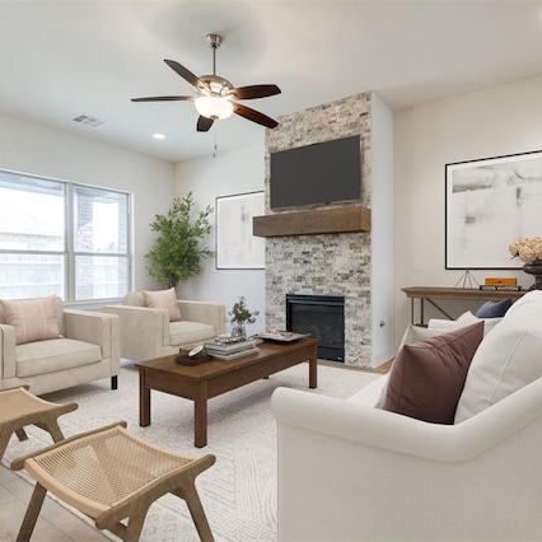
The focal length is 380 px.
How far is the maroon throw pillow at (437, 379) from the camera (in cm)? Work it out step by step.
Opposite edges: (480, 321), (443, 424)
Actual size ≈ 32.0 cm
Apparent size = √((480 - 443)² + (424 - 321)²) = 109 px
Depth = focal length × actual size / apparent size = 380 × 32.0 / 109 = 111.6 cm
